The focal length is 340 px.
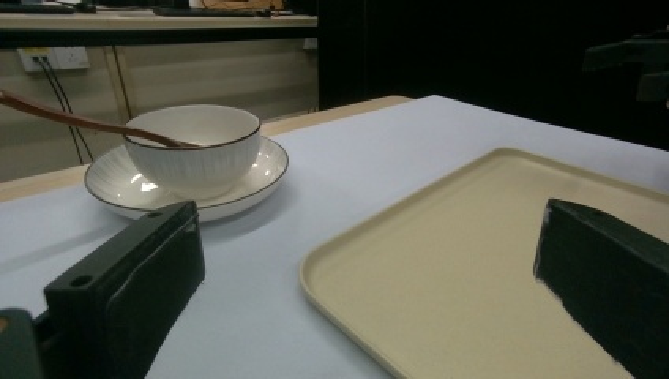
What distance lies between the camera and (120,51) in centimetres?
123.2

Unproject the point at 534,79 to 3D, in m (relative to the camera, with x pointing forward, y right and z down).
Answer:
(1.200, 0.703, -0.389)

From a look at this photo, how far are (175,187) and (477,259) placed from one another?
0.250 metres

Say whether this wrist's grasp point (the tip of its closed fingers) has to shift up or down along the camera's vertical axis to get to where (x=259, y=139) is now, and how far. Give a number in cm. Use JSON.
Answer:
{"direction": "up", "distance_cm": 5.3}

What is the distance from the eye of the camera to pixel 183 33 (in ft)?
3.396

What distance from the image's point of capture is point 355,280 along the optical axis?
0.243 m

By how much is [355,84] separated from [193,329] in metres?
1.555

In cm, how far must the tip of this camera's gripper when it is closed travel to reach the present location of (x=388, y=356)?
12.0

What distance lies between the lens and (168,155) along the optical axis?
0.257m

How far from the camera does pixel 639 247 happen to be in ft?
0.219

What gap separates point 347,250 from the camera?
270 mm

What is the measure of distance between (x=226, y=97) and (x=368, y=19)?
754 millimetres

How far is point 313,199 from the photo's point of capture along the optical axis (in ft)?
1.123

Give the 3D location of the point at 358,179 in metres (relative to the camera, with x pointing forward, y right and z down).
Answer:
(0.387, 0.027, -0.012)

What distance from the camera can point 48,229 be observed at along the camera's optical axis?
276 mm

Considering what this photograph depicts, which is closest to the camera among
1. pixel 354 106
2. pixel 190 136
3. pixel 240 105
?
pixel 190 136

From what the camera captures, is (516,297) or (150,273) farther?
(516,297)

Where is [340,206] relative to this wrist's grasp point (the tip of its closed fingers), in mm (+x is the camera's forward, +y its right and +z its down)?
(222, -5, 8)

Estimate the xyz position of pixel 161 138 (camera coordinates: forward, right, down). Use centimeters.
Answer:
(29.0, -14.7, -4.4)

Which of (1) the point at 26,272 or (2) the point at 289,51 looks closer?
(1) the point at 26,272

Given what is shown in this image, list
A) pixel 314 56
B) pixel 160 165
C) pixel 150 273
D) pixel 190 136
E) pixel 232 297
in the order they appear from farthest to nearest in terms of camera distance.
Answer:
pixel 314 56 → pixel 190 136 → pixel 160 165 → pixel 232 297 → pixel 150 273

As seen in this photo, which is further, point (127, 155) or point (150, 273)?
point (127, 155)

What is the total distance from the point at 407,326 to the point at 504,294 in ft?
0.266

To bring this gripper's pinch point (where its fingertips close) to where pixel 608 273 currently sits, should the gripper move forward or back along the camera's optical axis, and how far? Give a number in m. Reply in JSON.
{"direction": "back", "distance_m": 0.043}

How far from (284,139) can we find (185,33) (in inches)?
31.22

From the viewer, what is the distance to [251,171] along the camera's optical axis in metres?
0.360

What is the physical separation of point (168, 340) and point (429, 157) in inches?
14.38
